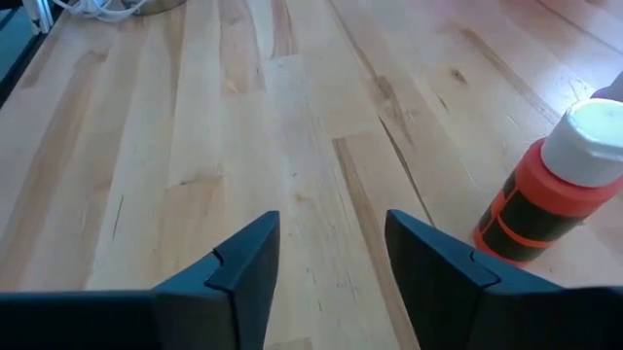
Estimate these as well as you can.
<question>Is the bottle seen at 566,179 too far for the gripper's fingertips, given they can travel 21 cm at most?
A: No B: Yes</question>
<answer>A</answer>
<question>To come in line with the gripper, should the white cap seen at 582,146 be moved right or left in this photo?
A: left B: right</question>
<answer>A</answer>
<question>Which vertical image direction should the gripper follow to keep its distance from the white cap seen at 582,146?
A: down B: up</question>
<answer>A</answer>
